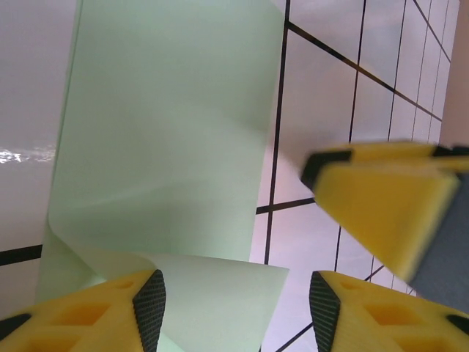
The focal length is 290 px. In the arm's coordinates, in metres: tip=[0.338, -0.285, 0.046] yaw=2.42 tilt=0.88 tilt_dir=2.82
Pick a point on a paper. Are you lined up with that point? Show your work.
Paper: pixel (168, 132)
Spot straight below the gripper: (170, 252)
Offset right in the picture ≈ 0.000 m
Offset up in the picture ≈ 0.048 m
Picture right, in the arm's axes = (cos(yaw), sin(yaw)) = (cos(2.42), sin(2.42)) = (-0.751, 0.661)
Picture up, in the arm's axes = (-sin(yaw), cos(yaw)) = (-0.661, -0.751)
Move = offset right × picture right + offset up × picture up = 0.000 × (-0.751, 0.661) + 0.048 × (-0.661, -0.751) = (-0.032, -0.036) m
Target = tip + move = (0.338, -0.285) + (-0.032, -0.036) = (0.306, -0.321) m
Distance to move = √((-0.032)² + (-0.036)²) = 0.048 m
Lined up (within 0.02 m)? 0.048 ≥ 0.02, so no
